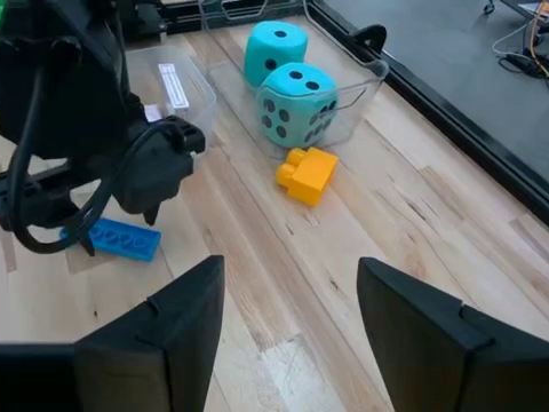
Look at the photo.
Q: Camera distance of the spot at x=25, y=96? (Unit: cm) Answer in a sentence.
A: The depth is 18.3 cm.
Q: Range to the spot at x=153, y=58? (Unit: cm) Tell me briefly.
A: Maybe 53.6 cm.
Q: Measure the straight-line distance from the spot at x=247, y=190 to the spot at x=25, y=96. (Unit: cm) Answer in a sentence.
A: I get 29.0 cm.
Q: what depth is the spot at x=170, y=396 at
(Unit: cm) Tell me briefly.
A: Depth: 6.1 cm.
Q: camera to the spot at x=220, y=63 distance pls
(Unit: cm) Tell me briefly.
A: Looks like 62.0 cm.
Q: What is the distance between the camera and the spot at x=535, y=65? (Unit: cm) Tell me briefly.
A: Around 265.6 cm.
Q: the spot at x=247, y=190 or the spot at x=474, y=112 nearer to camera
Answer in a sentence.
A: The spot at x=247, y=190 is closest.
Q: Between the spot at x=474, y=112 and the spot at x=220, y=63, how far is it? (Unit: cm) Answer in a sentence.
A: It's about 211.9 cm.
